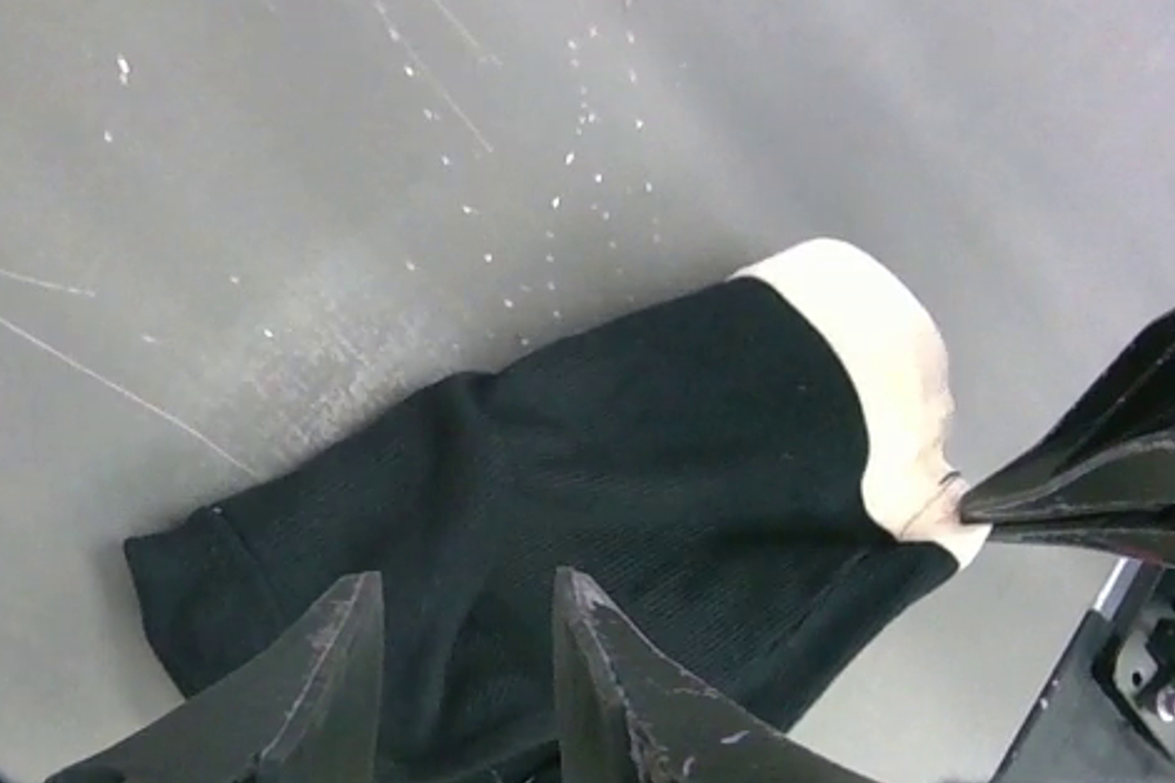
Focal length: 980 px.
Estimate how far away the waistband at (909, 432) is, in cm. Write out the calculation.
Physical span ≈ 10.8 cm
Endpoints: (801, 243), (977, 550)
Span in pixels = √((977 - 801)² + (550 - 243)²) = 354 px
Distance = focal length × physical span / span in pixels = 980 × 10.8 / 354 = 29.9 cm
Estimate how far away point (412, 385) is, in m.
0.279
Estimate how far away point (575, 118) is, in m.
0.308
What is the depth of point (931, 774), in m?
0.351
